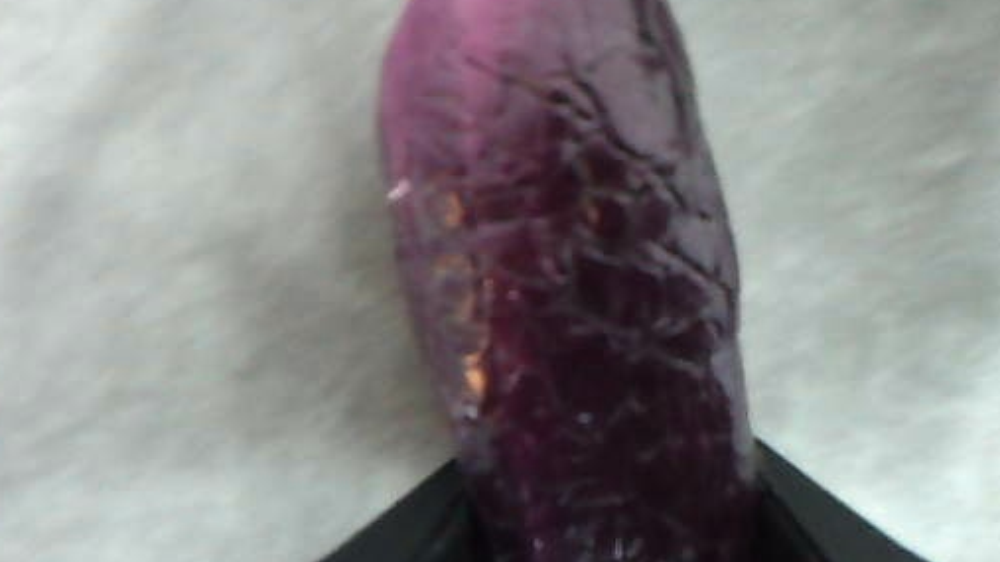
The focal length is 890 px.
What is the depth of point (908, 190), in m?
0.155
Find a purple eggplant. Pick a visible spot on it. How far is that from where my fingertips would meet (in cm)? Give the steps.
Where the fingertips would meet: pixel (618, 468), depth ≈ 13.3 cm
Purple eggplant: pixel (567, 251), depth ≈ 9.6 cm
Ahead = object depth − fingertip depth = 9.6 − 13.3 = -3.7 cm
Right of the fingertips ≈ -0.5 cm
Down from the fingertips ≈ -3.1 cm
Distance = √(ahead² + right² + down²) = √((-3.7)² + (-0.5)² + (-3.1)²) = 4.9 cm
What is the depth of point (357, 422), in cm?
13.8
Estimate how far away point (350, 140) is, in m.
0.133
